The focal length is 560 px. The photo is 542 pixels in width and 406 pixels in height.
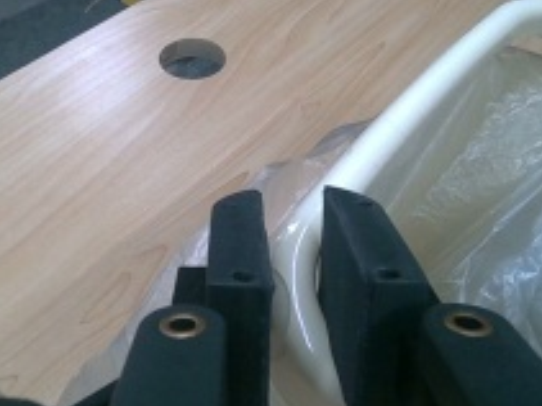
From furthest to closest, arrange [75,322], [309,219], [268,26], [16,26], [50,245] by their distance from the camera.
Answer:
[16,26] → [268,26] → [50,245] → [75,322] → [309,219]

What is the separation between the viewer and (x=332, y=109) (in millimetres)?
386

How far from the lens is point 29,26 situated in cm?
136.4

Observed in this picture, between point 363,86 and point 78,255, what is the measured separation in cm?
23.0

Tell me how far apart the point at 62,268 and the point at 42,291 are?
0.02 meters

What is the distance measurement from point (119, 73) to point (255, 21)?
0.394 feet

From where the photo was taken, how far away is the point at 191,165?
1.127 ft

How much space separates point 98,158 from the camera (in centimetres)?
34.2

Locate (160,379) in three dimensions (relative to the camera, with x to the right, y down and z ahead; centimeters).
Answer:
(-1.2, 1.9, 6.0)

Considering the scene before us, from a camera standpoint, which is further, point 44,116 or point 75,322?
point 44,116

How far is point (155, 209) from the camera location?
12.62 inches

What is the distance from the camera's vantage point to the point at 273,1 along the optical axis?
0.47 meters

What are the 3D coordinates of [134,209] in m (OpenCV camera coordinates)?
(-0.079, 0.004, 0.319)

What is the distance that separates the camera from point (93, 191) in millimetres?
325

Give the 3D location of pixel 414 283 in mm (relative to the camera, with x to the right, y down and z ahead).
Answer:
(19, 11, 77)

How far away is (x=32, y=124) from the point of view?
0.36 m

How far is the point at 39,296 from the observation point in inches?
10.98

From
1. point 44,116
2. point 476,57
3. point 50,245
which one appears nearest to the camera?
point 476,57

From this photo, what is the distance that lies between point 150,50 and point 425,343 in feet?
1.26

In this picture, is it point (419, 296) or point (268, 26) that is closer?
point (419, 296)

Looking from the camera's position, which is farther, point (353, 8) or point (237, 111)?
point (353, 8)

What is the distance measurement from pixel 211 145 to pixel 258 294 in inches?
11.23
